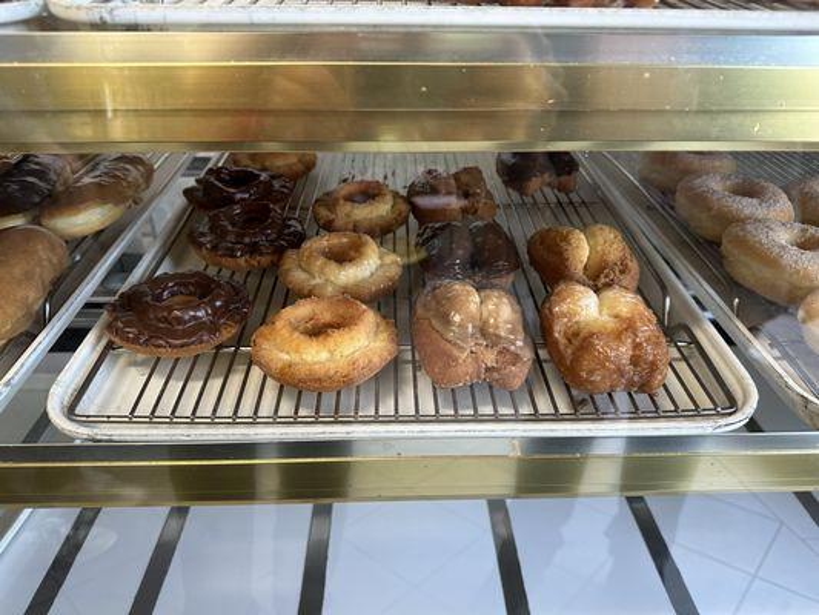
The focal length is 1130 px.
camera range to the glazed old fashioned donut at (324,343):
74.8 cm.
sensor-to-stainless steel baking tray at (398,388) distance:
76.0 cm.
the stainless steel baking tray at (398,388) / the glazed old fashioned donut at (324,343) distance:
5.9 cm.
